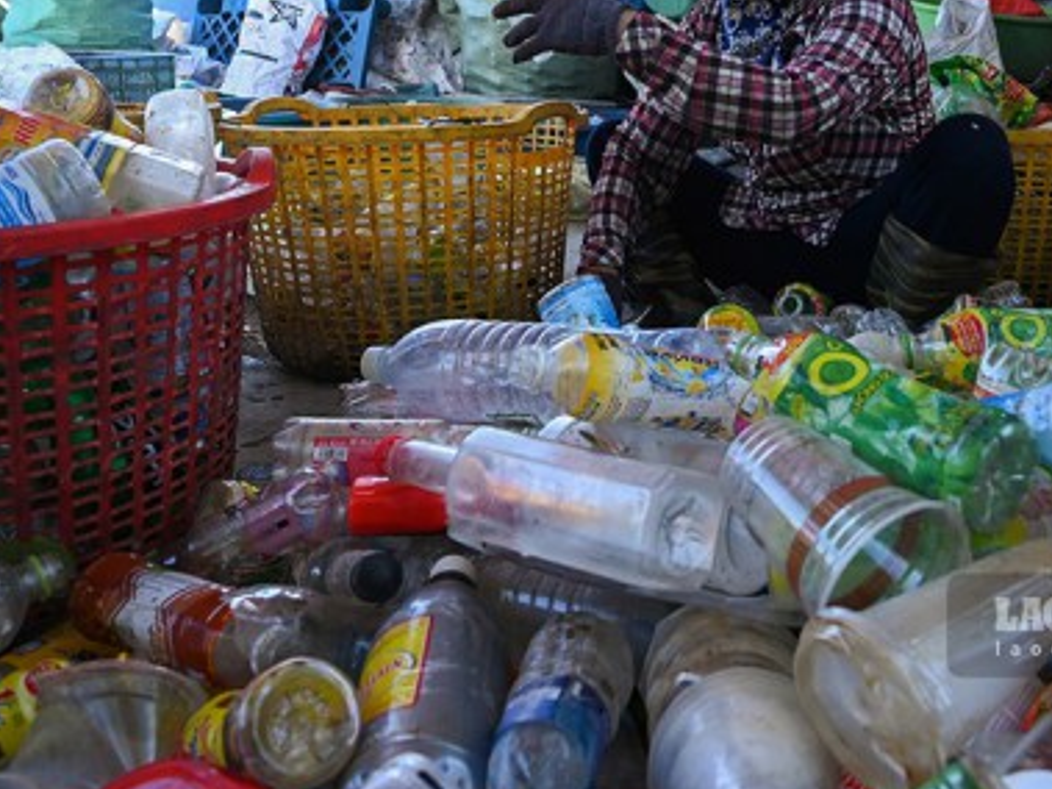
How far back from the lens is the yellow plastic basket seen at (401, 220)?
approx. 2.30 m
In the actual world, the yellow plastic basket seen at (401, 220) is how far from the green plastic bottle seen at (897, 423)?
approx. 1.02 m
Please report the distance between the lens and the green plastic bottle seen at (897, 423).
approx. 1.49 m
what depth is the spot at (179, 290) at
approx. 1.65 m
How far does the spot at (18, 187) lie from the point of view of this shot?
approx. 1.55 m
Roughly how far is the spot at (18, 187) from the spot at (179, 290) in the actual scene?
approx. 0.19 m
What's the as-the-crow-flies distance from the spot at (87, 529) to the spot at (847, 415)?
approx. 0.77 m
